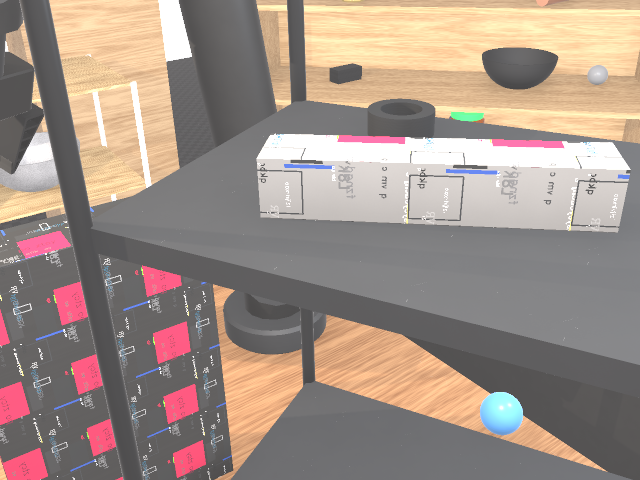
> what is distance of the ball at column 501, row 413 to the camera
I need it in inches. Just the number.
27.1
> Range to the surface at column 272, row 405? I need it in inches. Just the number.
29.8
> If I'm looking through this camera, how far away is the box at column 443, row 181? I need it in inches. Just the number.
15.1
